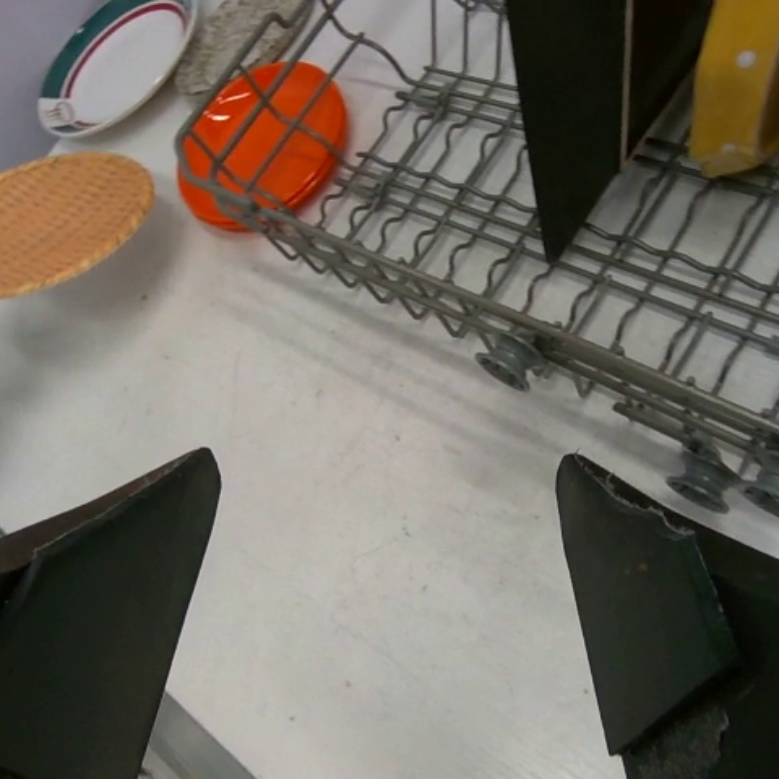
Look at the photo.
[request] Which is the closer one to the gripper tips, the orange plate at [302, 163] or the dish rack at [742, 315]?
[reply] The dish rack
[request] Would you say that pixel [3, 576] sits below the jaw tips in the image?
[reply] Yes
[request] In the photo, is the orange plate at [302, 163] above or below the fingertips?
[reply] Above
